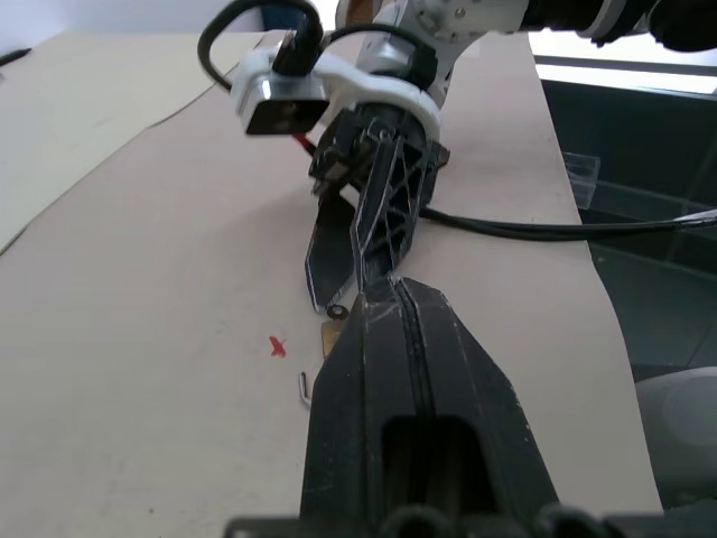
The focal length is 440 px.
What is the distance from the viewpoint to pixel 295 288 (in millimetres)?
266

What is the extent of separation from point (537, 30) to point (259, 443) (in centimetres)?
28.9

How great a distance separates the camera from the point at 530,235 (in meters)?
0.279

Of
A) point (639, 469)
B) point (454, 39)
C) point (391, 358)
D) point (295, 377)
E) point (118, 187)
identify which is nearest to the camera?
point (391, 358)

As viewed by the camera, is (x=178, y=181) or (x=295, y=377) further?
(x=178, y=181)

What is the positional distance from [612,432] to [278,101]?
0.706 feet

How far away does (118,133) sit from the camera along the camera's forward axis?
0.446 m

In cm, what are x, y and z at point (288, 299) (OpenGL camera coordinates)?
(-4.1, -1.7, -25.9)

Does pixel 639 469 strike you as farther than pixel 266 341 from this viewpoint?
No

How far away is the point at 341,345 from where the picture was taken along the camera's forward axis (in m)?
0.073

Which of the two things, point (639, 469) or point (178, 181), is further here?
point (178, 181)

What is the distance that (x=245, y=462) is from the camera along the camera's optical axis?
0.192m

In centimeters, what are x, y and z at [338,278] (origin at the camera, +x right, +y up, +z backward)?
(-1.0, -0.4, -21.8)

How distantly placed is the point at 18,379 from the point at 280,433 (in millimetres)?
147

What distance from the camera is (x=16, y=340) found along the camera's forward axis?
25.0 centimetres

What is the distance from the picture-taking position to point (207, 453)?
0.195 metres

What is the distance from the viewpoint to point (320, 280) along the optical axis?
0.713 feet

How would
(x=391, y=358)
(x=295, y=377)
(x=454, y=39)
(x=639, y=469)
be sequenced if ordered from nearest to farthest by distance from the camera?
(x=391, y=358) → (x=639, y=469) → (x=295, y=377) → (x=454, y=39)

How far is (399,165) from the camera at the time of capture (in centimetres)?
22.3

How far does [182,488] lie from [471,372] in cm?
16.8

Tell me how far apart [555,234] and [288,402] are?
7.51 inches

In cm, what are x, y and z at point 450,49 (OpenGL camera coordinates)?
(5.8, 13.9, -27.7)
